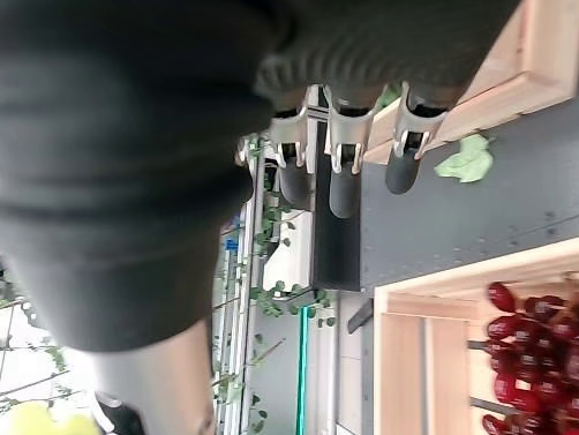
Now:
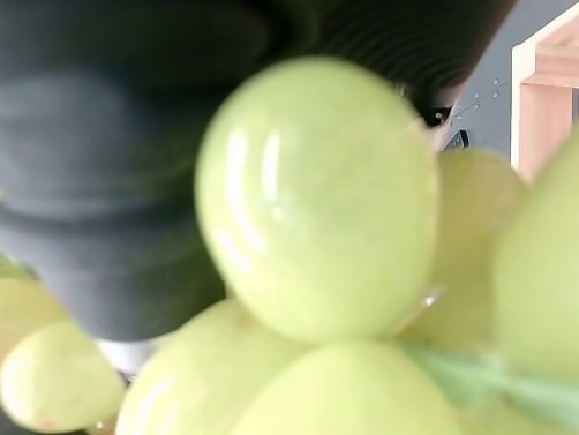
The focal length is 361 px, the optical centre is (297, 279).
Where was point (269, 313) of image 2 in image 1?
out of view
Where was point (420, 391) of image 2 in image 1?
out of view
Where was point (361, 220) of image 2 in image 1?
out of view
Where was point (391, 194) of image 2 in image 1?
out of view
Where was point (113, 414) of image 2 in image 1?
out of view
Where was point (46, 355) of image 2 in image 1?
out of view
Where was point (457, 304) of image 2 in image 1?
out of view
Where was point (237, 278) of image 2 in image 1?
out of view
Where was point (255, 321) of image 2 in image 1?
out of view
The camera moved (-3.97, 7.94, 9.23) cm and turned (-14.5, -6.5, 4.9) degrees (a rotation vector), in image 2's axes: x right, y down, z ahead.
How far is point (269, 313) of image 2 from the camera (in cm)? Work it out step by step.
In image 1: out of view, so can't triangulate
Depth ≈ 6.8 cm
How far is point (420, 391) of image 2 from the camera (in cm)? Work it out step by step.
In image 1: out of view, so can't triangulate
Depth ≈ 6.1 cm
